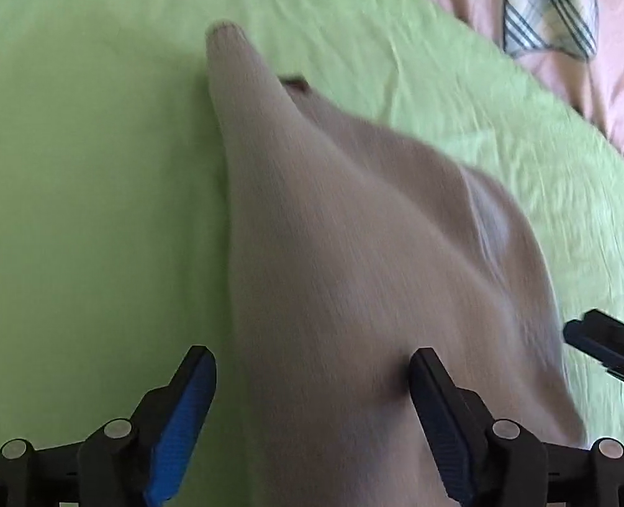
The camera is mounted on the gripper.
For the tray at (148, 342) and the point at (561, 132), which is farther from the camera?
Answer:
I can't spot any tray.
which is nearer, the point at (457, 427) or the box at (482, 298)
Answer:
I can't see the box here.
